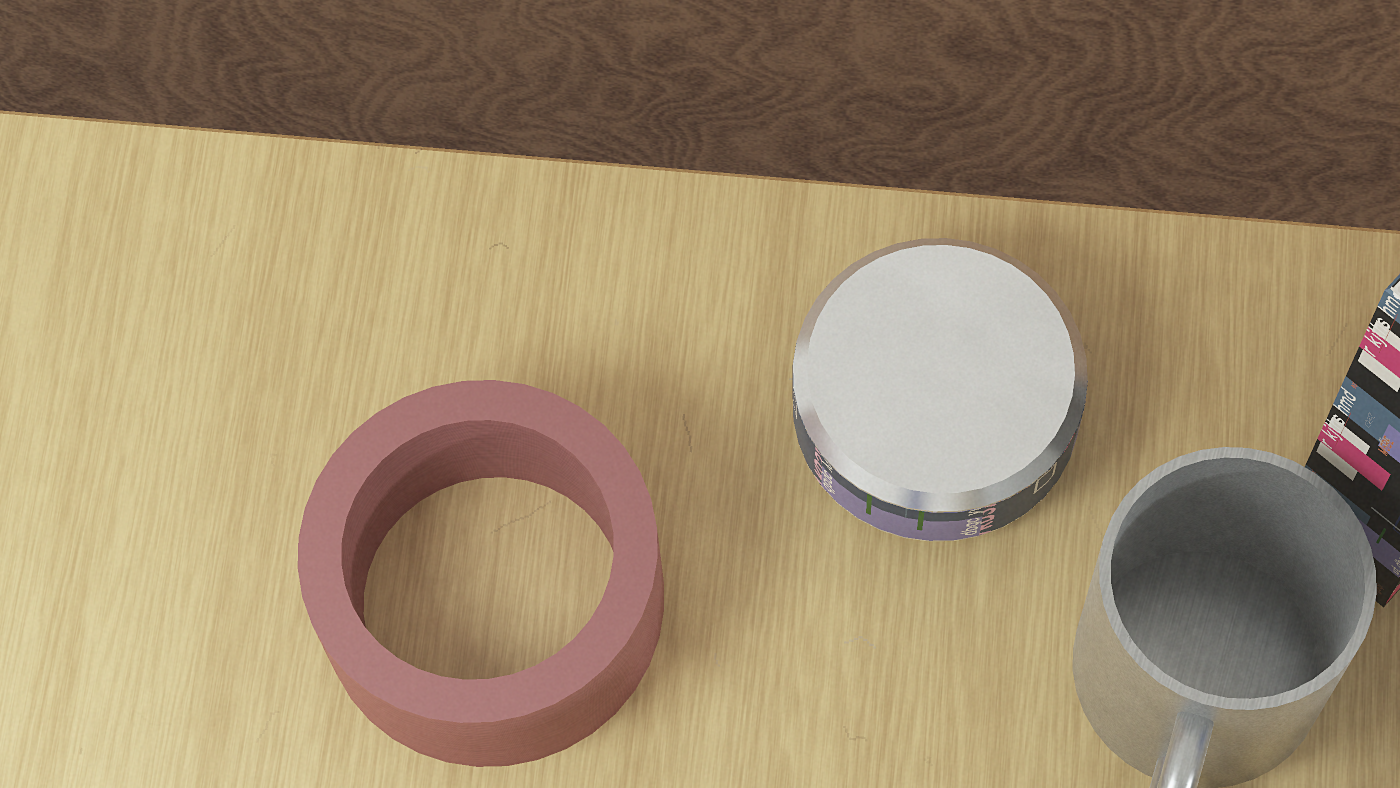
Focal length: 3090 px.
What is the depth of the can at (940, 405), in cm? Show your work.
Physical size ≈ 8.8 cm
Opposite edges: (940, 238), (940, 540)
Size in the image = 540 - 238 = 302 px
Distance = focal length * physical size / size in the image = 3090 * 8.8 / 302 = 90.0 cm
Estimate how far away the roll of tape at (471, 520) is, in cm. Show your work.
Physical size ≈ 10.9 cm
Opposite edges: (444, 384), (519, 763)
Size in the image = sqrt((519 - 444)^2 + (763 - 384)^2) = 386 px
Distance = focal length * physical size / size in the image = 3090 * 10.9 / 386 = 87.3 cm
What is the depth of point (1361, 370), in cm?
78.6
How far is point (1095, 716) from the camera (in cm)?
87.4
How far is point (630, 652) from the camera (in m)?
0.858
